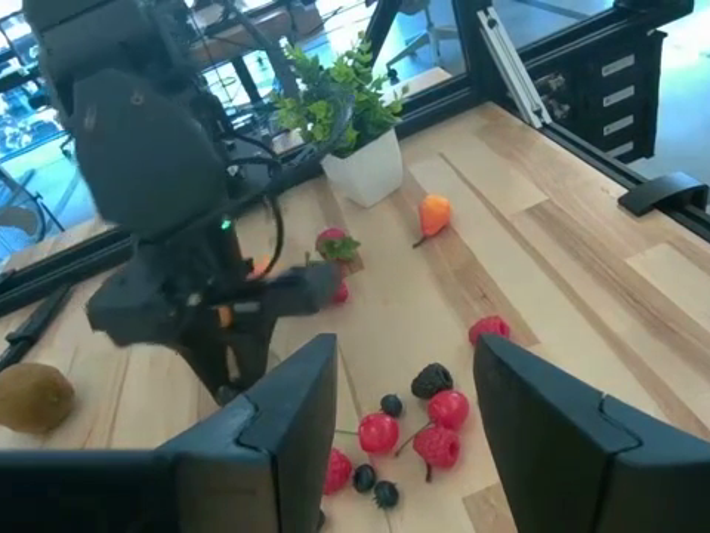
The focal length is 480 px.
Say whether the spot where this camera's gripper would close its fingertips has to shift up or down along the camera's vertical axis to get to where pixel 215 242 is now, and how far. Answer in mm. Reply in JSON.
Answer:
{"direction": "up", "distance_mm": 35}

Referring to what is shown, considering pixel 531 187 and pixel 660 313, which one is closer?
pixel 660 313

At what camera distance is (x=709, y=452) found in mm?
57

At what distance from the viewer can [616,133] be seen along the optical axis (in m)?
0.654

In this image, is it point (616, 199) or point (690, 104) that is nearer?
point (616, 199)

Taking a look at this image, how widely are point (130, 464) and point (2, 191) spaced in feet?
12.217

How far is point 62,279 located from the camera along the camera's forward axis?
622 mm

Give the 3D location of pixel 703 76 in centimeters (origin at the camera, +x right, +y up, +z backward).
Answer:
(147.7, 80.7, -197.2)

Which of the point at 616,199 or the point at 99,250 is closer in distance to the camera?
the point at 616,199

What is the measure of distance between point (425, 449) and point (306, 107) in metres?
0.316

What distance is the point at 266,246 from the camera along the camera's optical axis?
1.740 feet

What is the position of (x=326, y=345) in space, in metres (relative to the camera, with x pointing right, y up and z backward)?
(-0.006, -0.016, -0.096)

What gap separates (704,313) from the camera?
289mm

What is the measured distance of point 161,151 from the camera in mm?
227

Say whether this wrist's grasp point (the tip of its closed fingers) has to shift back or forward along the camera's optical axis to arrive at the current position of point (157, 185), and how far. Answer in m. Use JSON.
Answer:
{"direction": "forward", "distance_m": 0.120}

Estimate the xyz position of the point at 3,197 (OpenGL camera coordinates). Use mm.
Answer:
(-2149, 420, -2974)

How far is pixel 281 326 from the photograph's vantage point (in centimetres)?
42.0

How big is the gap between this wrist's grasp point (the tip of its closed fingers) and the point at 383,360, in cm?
24.8

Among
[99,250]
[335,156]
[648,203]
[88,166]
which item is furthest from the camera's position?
[99,250]

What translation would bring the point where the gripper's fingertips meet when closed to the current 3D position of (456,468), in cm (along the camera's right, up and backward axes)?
(4.5, -9.6, -16.3)

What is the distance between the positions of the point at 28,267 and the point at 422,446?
2.116ft

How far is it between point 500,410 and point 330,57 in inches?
16.68

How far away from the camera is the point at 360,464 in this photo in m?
0.296

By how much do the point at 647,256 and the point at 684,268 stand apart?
2.5cm

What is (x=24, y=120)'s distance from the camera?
12.086 feet

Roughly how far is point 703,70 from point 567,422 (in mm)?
2593

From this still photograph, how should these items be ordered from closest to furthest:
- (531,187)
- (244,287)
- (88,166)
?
(88,166) < (244,287) < (531,187)
